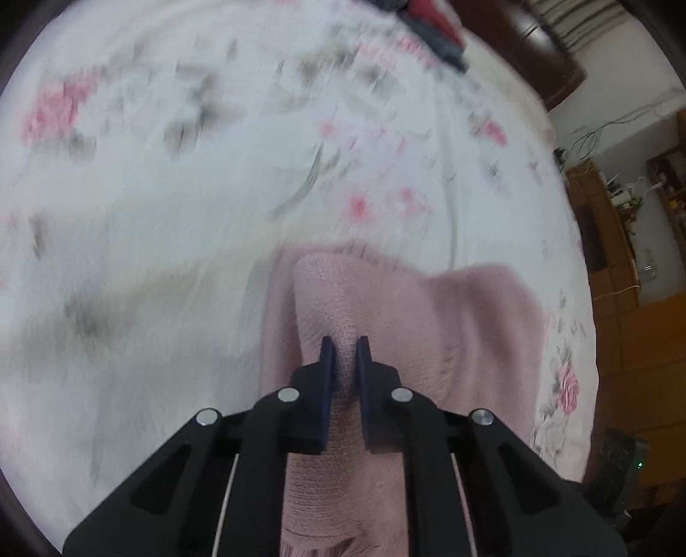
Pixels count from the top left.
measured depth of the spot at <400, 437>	6.7 cm
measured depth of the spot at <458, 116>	38.2 cm
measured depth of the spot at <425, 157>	28.8 cm
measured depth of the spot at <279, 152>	18.6 cm
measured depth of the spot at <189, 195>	14.3 cm
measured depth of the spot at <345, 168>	21.5 cm
